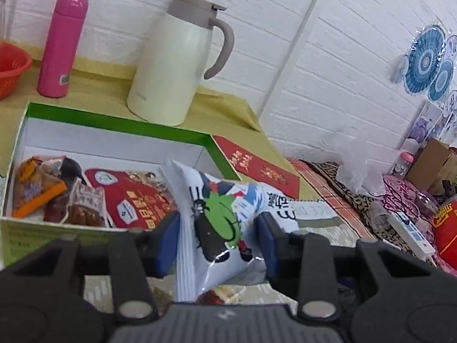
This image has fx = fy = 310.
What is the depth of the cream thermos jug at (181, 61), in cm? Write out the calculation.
Physical size: about 15.0 cm
Edge pixels: (144, 43), (212, 77)
Size in the image = sqrt((212 - 144)^2 + (77 - 43)^2) = 76 px
Depth = focal length * physical size / size in the image = 310 * 15.0 / 76 = 61.2 cm
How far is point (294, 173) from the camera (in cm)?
67.4
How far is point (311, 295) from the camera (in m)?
0.064
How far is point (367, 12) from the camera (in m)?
0.836
